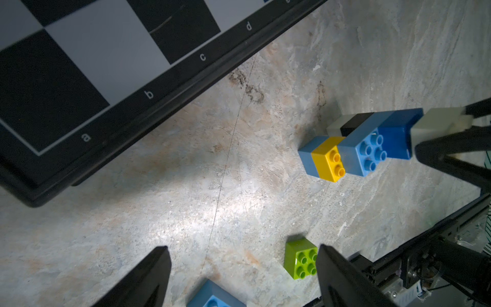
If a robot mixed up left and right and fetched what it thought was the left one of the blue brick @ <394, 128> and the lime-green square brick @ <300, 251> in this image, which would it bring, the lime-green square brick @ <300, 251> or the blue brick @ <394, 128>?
the blue brick

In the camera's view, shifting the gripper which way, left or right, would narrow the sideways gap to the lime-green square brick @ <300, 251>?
right

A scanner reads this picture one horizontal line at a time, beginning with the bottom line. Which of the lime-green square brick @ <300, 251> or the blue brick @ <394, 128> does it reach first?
the lime-green square brick

